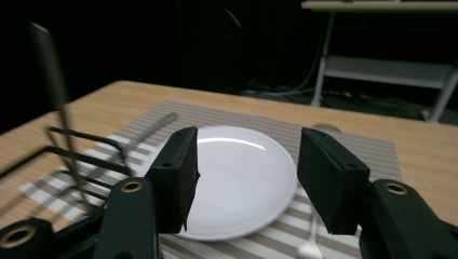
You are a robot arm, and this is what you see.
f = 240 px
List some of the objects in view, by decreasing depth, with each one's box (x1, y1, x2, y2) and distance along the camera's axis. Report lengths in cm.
white metal shelf: [324, 56, 454, 90], 141.1 cm
white plate: [178, 125, 297, 241], 30.3 cm
striped placemat: [22, 101, 401, 259], 23.6 cm

